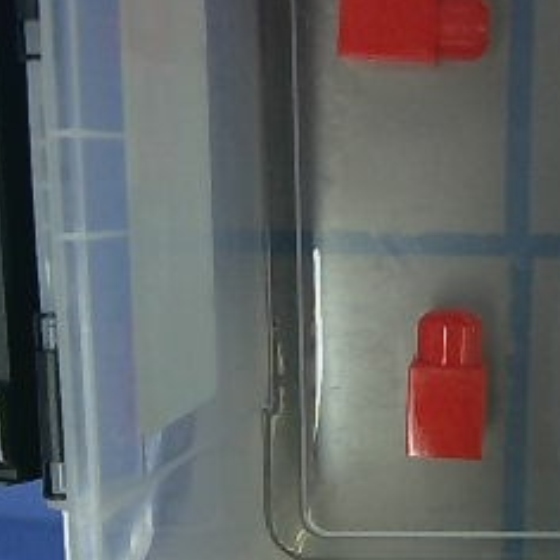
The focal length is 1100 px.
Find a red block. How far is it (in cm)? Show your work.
Pixel: (449, 385)
Edges: (445, 459), (451, 312)
Apparent size = sqrt((451 - 445)^2 + (459 - 312)^2) = 147 px
Real size ≈ 5.8 cm
Distance = focal length * real size / apparent size = 1100 * 5.8 / 147 = 43.4 cm
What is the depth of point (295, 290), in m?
0.465
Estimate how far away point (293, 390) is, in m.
0.471
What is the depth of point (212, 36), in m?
0.393
